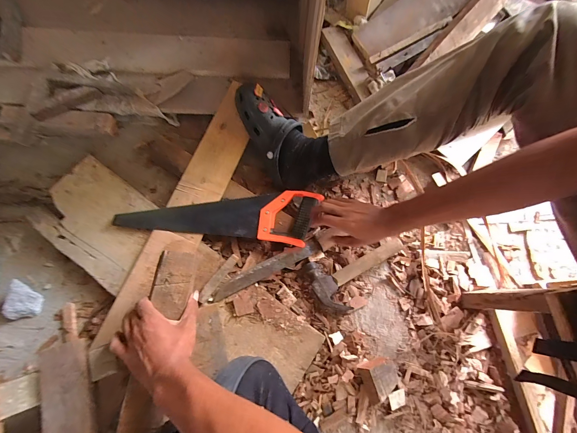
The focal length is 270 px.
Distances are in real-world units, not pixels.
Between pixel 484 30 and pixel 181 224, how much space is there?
0.938 meters

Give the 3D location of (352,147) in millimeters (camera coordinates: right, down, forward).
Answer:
(124, -134, 524)

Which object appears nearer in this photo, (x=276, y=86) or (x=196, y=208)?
(x=196, y=208)

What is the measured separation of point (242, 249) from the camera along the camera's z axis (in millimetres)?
591

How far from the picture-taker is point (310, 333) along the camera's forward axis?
53.7cm

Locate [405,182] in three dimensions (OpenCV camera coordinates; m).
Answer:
(0.288, -0.082, 0.663)

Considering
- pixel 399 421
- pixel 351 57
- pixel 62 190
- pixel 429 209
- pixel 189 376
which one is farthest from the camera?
pixel 351 57

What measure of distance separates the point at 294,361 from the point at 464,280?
404 mm

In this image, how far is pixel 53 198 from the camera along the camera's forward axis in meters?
0.594

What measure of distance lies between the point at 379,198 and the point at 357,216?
0.631 ft

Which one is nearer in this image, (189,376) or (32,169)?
(189,376)

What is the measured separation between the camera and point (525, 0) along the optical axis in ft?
2.534

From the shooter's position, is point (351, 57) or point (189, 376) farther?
point (351, 57)

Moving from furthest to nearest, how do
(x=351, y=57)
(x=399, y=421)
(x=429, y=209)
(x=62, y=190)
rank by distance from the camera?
(x=351, y=57), (x=62, y=190), (x=399, y=421), (x=429, y=209)

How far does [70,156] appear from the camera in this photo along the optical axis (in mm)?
650

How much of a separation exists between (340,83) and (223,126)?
13.42 inches

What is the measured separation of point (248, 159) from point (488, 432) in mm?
752

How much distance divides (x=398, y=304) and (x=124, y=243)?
59.9 centimetres

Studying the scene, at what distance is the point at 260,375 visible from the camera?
0.408 meters

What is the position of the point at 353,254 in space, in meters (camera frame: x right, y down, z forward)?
(0.145, 0.085, 0.602)

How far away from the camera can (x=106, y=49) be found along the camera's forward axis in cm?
65.0

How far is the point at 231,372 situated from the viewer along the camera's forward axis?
0.414 m

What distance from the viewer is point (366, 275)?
60.4 cm
